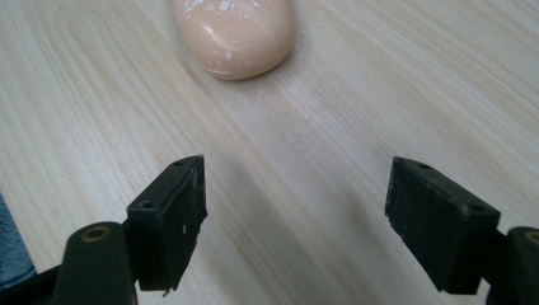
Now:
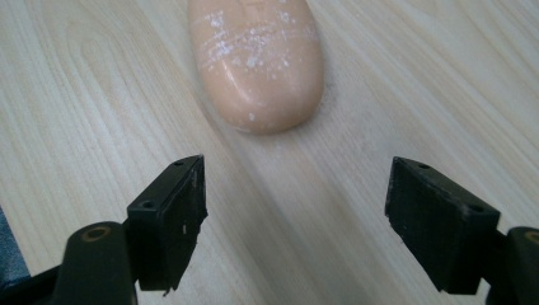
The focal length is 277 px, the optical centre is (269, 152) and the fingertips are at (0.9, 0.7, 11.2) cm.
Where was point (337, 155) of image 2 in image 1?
[316, 94]
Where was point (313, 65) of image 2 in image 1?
[281, 6]
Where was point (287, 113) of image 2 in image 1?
[262, 50]
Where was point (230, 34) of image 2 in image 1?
out of view
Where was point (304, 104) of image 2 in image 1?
[277, 41]
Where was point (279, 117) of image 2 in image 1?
[254, 54]
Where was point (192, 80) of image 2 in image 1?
[174, 44]
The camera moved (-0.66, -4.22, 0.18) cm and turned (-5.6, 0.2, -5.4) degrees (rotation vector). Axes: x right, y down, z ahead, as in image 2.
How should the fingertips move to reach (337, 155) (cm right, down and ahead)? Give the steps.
Match in image 1: (316, 94)
Lens distortion: small
Without the rotation = (316, 94) rotated by (5.6, -0.2, 5.4) degrees = (323, 70)
Shift in y = 70 - 155 = -85 px
Pixels from centre = 70 - 152 = -82 px
Depth = (focal length * move down - pixels from centre * move ahead) / shift = (277 * (-4.22) - (-82) * 0.18) / (-85) = (-1168.94 - (-14.76)) / (-85) = -1154.18 / (-85) = 13.6 cm
Right of the camera = (x - centre x) * depth / focal length = (337 - 269) * 13.6 / 277 = 3.3 cm
Down from the camera = (y - centre y) * depth / focal length = (155 - 152) * 13.6 / 277 = 0.1 cm
Offset = (right, down, depth) - fingertips = (3.3, 0.1, 13.6) - (0.9, 0.7, 11.2) = (2.4, -0.6, 2.4) cm
Would closing now pinch that exact spot? no
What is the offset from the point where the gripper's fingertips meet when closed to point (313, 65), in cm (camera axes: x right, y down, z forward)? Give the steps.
Match in image 1: (281, 6)
Lens distortion: small
Without the rotation = (281, 6) rotated by (5.6, -0.2, 5.4) degrees = (297, -29)
Shift in y = -29 - 65 = -94 px
Pixels from centre = -29 - 152 = -181 px
Depth = (focal length * move down - pixels from centre * move ahead) / shift = (277 * (-4.22) - (-181) * 0.18) / (-94) = (-1168.94 - (-32.58)) / (-94) = -1136.36 / (-94) = 12.1 cm
Right of the camera = (x - centre x) * depth / focal length = (313 - 269) * 12.1 / 277 = 1.9 cm
Down from the camera = (y - centre y) * depth / focal length = (65 - 152) * 12.1 / 277 = -3.8 cm
Offset = (right, down, depth) - fingertips = (1.9, -3.8, 12.1) - (0.9, 0.7, 11.2) = (1.0, -4.5, 0.9) cm
Would closing now pinch that exact spot? no
